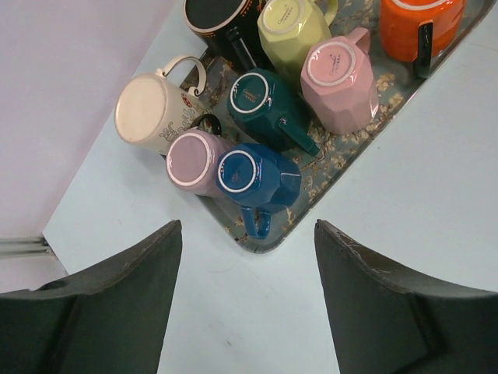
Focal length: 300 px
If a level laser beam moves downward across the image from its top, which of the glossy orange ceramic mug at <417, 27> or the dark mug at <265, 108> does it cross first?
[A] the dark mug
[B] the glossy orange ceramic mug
B
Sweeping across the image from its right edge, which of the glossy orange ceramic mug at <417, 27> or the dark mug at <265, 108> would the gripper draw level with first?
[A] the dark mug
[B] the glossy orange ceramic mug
B
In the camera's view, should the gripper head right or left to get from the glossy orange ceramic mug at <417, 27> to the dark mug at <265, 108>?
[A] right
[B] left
B
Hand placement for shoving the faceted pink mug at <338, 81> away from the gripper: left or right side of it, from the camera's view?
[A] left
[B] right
A
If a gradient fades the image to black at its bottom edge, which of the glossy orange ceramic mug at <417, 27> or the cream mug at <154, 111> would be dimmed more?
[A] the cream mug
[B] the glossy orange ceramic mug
A
